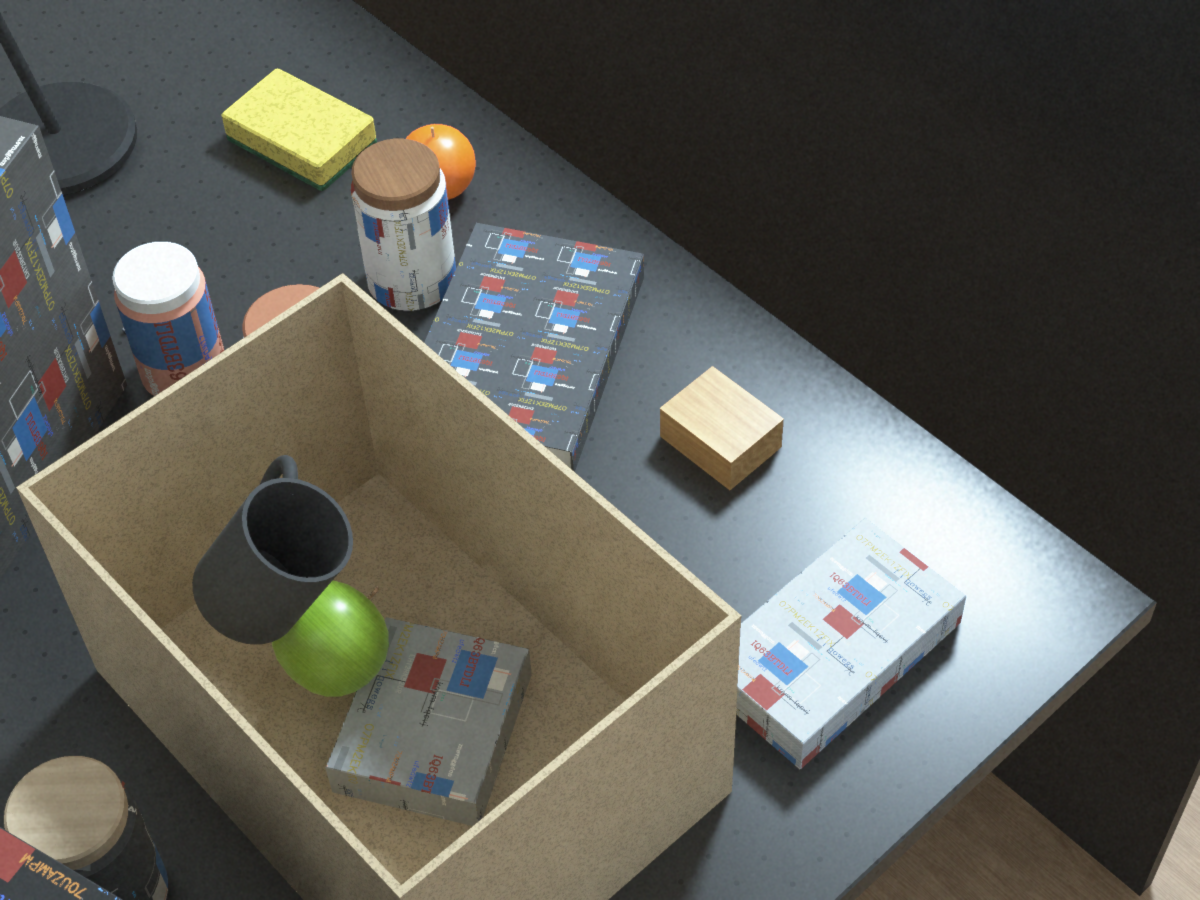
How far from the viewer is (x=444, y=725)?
52.75 inches

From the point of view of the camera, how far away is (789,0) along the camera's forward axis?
1696 millimetres

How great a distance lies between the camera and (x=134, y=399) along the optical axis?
1.570m

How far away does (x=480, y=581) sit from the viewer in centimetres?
145.3

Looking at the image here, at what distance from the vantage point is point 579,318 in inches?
61.87

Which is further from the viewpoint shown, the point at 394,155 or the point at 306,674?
the point at 394,155

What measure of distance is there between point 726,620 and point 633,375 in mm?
434

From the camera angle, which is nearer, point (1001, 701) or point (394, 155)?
point (1001, 701)

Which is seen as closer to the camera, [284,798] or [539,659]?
[284,798]

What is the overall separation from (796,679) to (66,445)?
58.3 centimetres

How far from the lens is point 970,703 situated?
1.383 metres

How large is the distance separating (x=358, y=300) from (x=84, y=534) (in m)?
0.238

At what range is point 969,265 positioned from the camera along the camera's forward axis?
5.634ft

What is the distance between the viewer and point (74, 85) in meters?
1.769

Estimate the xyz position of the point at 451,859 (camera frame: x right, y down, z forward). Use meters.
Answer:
(-0.081, 0.224, 1.087)

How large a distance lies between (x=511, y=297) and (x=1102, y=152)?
470mm

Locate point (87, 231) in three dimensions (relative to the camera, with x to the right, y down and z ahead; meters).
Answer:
(-0.434, -0.185, 1.684)
